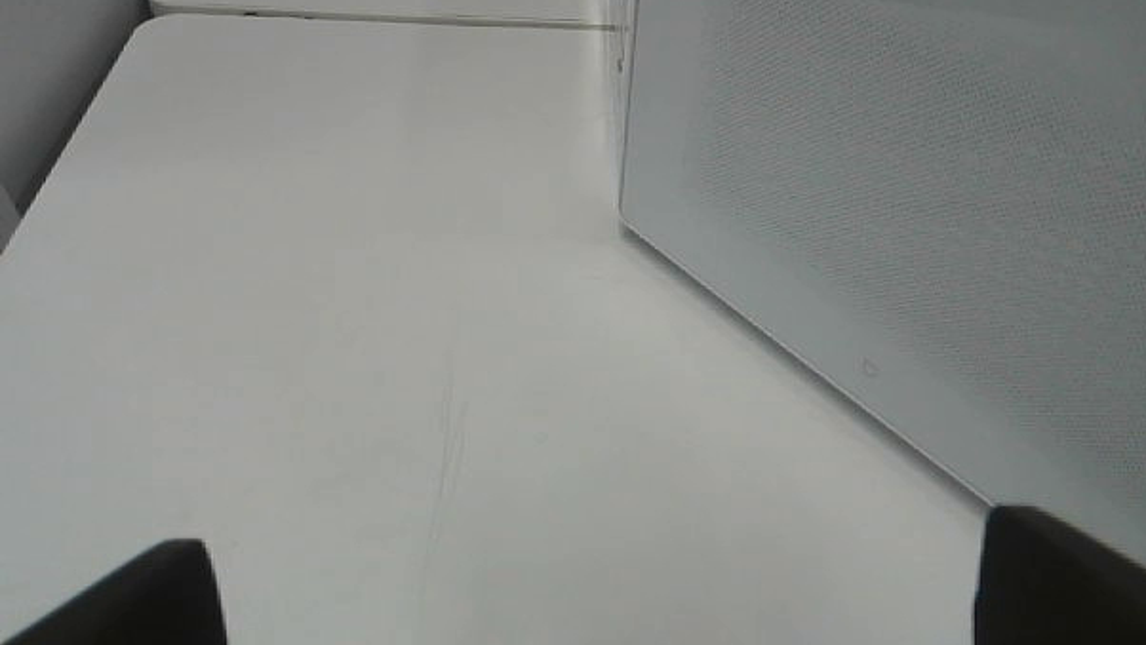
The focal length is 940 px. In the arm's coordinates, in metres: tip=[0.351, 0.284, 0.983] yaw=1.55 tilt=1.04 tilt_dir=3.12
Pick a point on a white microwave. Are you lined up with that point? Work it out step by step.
White microwave: at (933, 158)
Where the gripper would land if it went straight down: below the image
Gap right in the image ~ 0.130 m
Gap up in the image ~ 0.237 m
Image right, in the arm's axes = (cos(yaw), sin(yaw)) = (cos(1.55), sin(1.55)) = (0.021, 1.000)
Image up, in the arm's axes = (-sin(yaw), cos(yaw)) = (-1.000, 0.021)
Move = gap right * image right + gap up * image up = 0.130 * (0.021, 1.000) + 0.237 * (-1.000, 0.021) = (-0.234, 0.135) m
Target = tip + move = (0.351, 0.284) + (-0.234, 0.135) = (0.117, 0.419) m
Length of the move = sqrt((-0.234)**2 + 0.135**2) = 0.270 m
Lined up (within 0.02 m)? 0.270 >= 0.02, so no
